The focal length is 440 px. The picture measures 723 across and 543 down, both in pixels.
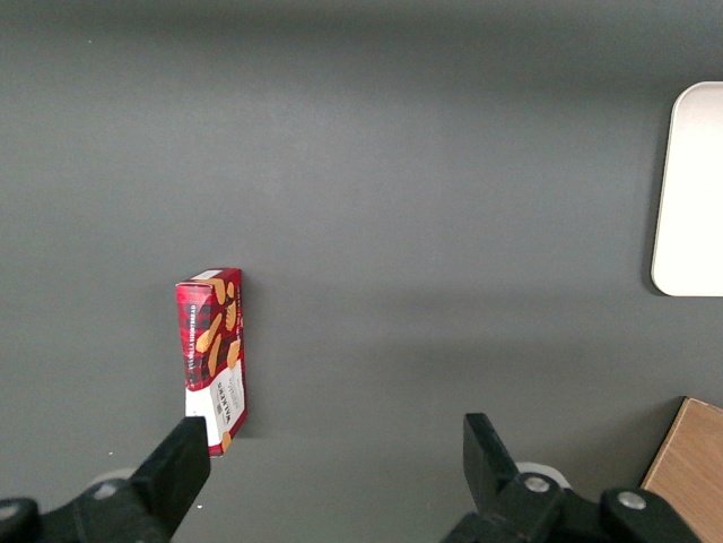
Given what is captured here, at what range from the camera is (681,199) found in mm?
533

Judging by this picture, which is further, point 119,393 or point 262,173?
point 119,393

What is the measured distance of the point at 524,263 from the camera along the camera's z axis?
54.4cm

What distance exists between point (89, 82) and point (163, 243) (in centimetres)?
20.1

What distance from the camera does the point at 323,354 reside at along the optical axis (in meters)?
0.562

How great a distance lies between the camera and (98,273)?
53.8cm

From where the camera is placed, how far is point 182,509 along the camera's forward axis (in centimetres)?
11.9

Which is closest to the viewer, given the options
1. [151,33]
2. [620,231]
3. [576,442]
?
[151,33]

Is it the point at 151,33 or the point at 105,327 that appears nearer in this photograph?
the point at 151,33

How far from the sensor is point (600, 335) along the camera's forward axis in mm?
561

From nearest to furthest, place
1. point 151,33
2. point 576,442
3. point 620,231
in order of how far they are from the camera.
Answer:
point 151,33
point 620,231
point 576,442

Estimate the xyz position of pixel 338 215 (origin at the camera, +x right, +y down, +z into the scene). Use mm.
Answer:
(-32, -75, 533)

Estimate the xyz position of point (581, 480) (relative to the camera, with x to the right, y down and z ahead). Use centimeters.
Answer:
(31.1, 29.1, 62.5)

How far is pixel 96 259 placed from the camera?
53.6 cm

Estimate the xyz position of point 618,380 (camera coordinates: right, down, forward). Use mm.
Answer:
(332, 135, 571)

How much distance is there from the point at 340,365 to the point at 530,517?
488mm

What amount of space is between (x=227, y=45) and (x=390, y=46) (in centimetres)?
18.7

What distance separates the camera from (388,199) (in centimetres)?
53.0

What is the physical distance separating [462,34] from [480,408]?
478mm

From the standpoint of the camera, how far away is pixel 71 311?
0.545 m

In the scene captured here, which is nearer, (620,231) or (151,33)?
(151,33)

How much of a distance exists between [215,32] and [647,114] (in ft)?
1.695

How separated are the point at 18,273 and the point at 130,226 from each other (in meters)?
0.152
